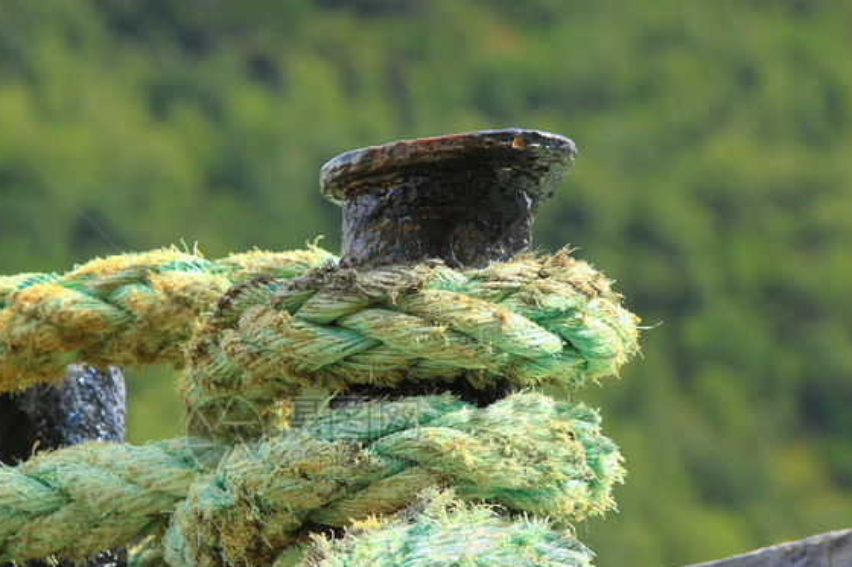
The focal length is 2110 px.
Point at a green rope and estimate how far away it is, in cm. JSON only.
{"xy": [228, 499], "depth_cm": 127.6}
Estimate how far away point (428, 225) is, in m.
1.298
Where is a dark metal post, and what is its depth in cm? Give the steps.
Pixel: (443, 207)
Edges: (346, 265), (562, 137)
Size in pixels = √((562 − 346)² + (265 − 137)²) = 251 px
Actual size ≈ 15.4 cm
Distance = focal length × actual size / size in pixels = 2110 × 15.4 / 251 = 129.5 cm
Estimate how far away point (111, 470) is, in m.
1.446
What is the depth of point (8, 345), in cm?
153.8
